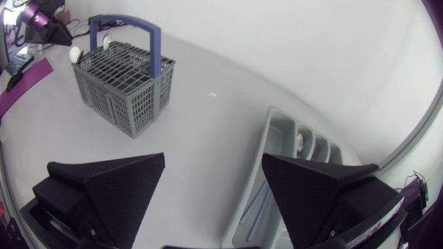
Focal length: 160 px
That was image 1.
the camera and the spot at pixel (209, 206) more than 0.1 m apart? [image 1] Yes.
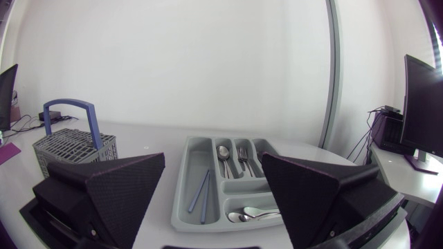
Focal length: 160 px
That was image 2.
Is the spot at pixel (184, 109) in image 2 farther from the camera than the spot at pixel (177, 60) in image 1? Yes.
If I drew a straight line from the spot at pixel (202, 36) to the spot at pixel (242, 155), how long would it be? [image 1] 0.567 m.
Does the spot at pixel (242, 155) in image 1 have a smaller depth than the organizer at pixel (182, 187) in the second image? No.
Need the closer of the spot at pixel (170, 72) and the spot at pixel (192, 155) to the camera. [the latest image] The spot at pixel (192, 155).
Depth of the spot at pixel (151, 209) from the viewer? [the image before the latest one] 0.213 m.
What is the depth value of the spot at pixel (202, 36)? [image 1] 0.656 m.
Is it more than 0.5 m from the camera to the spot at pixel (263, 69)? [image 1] Yes.
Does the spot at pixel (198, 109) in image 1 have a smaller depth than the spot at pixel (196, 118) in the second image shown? Yes.
